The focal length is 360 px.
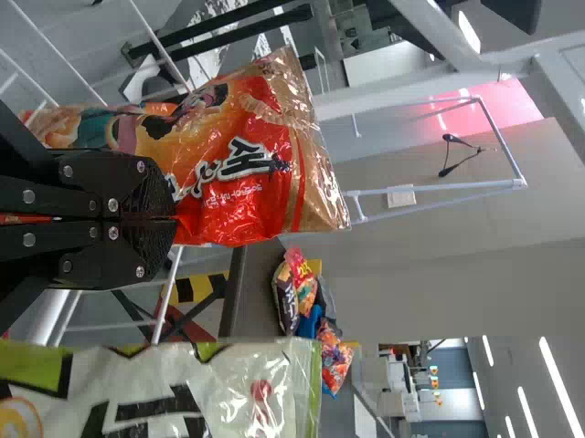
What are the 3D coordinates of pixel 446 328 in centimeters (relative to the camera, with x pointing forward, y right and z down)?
(165.1, 69.0, 51.5)

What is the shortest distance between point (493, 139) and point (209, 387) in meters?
1.69

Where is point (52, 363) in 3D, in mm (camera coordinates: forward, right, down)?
(148, -101, 61)

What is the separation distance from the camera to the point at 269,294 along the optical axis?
3.480ft

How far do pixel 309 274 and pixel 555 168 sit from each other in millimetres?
1062

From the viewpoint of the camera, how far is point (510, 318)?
5.133 ft

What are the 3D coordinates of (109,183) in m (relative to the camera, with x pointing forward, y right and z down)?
(0.126, -0.066, -0.012)

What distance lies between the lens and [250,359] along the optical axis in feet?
0.57

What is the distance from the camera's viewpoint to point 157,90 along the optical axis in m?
1.91

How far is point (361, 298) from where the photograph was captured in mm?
1583

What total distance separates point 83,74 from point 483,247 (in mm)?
1738

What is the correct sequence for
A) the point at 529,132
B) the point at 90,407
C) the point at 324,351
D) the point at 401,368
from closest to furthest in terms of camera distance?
the point at 90,407, the point at 324,351, the point at 529,132, the point at 401,368

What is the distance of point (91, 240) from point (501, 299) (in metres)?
1.69

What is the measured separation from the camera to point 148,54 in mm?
1811

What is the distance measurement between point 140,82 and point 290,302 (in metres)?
1.41

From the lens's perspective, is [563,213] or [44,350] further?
[563,213]

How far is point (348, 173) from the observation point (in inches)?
71.57

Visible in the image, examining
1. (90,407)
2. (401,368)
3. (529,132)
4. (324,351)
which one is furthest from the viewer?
(401,368)

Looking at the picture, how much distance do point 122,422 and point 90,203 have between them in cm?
8.4

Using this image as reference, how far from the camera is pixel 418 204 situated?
1.48m

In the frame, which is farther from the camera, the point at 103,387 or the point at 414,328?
the point at 414,328

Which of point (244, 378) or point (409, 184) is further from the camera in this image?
point (409, 184)

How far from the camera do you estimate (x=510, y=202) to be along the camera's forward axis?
1.38 meters
